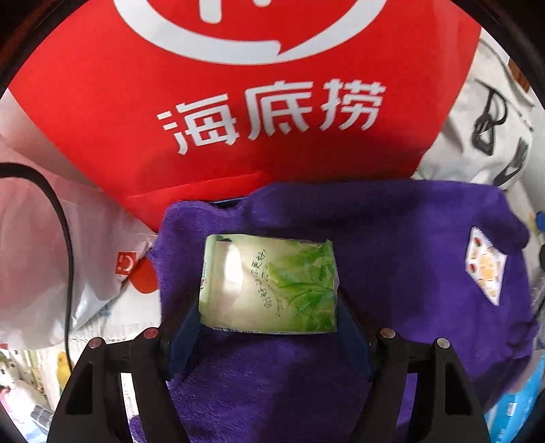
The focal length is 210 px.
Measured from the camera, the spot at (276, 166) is 10.7 cm away.
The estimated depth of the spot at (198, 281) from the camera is 11.1 cm.
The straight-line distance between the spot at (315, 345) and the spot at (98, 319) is 18.4 cm.
